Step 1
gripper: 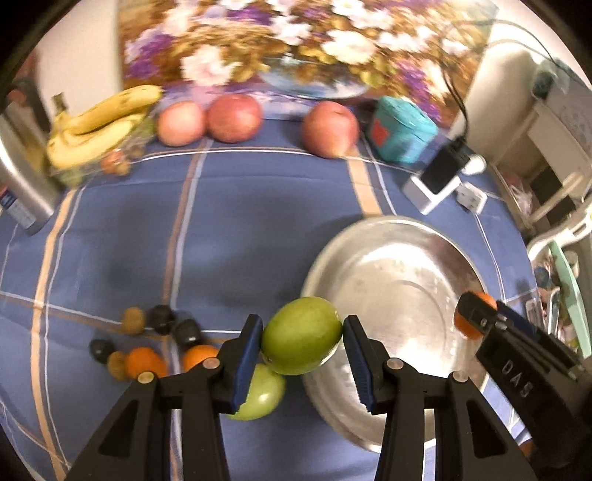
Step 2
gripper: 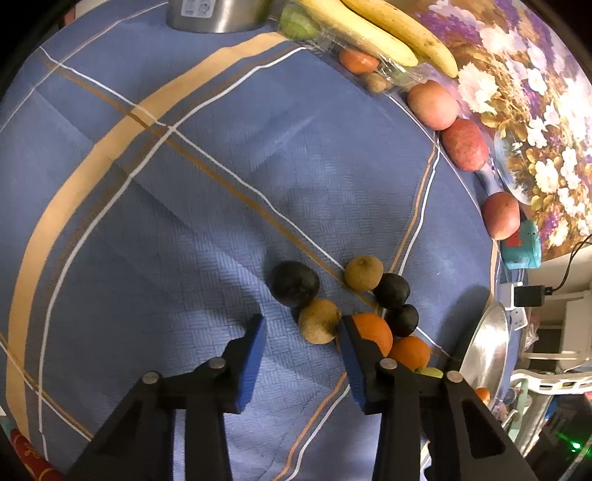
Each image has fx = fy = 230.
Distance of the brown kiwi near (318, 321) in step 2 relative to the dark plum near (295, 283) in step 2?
25 mm
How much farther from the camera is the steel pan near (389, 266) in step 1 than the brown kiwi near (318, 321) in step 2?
107 mm
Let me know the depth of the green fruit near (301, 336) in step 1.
102 mm
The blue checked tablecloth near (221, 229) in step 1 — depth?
216 mm
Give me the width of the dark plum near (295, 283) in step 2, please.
28 mm
